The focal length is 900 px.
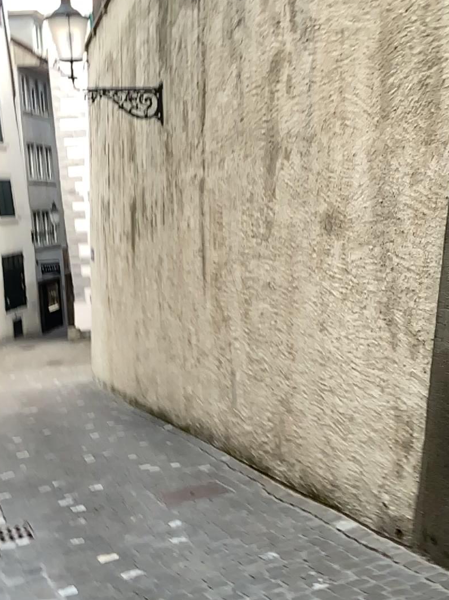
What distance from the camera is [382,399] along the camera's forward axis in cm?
451

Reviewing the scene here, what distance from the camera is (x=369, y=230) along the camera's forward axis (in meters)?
4.57

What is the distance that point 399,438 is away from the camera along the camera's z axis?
4335 mm

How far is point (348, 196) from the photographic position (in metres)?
4.80

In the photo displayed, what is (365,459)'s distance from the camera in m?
4.79

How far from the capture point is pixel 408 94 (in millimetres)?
4057

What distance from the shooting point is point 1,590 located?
4427mm
